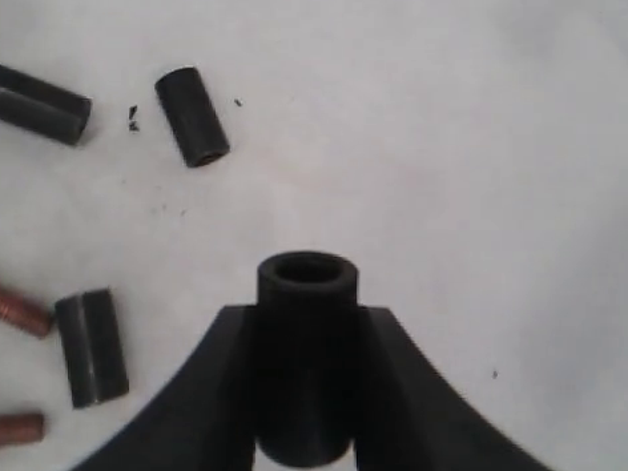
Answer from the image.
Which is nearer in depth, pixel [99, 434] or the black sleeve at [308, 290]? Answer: The closer one is the black sleeve at [308, 290].
